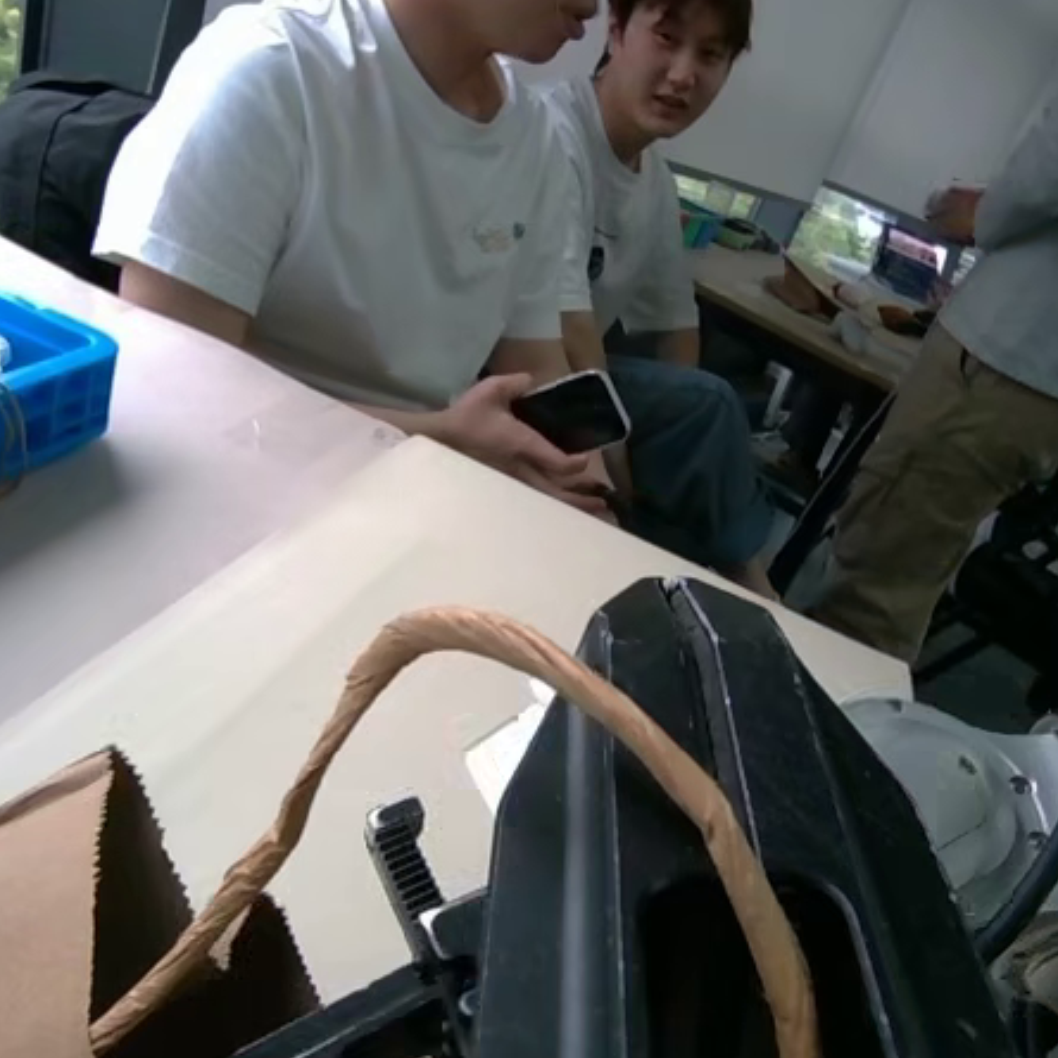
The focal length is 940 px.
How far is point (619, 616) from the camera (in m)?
0.081
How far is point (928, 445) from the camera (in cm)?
134.4
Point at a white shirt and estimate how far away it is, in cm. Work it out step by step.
Location: (381, 227)
Edges: (170, 79), (558, 315)
Size in the image = √((558 - 170)² + (315 - 79)²) = 454 px
True size ≈ 41.3 cm
Depth = focal length × true size / size in the image = 940 × 41.3 / 454 = 85.5 cm
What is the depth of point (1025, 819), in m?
0.236
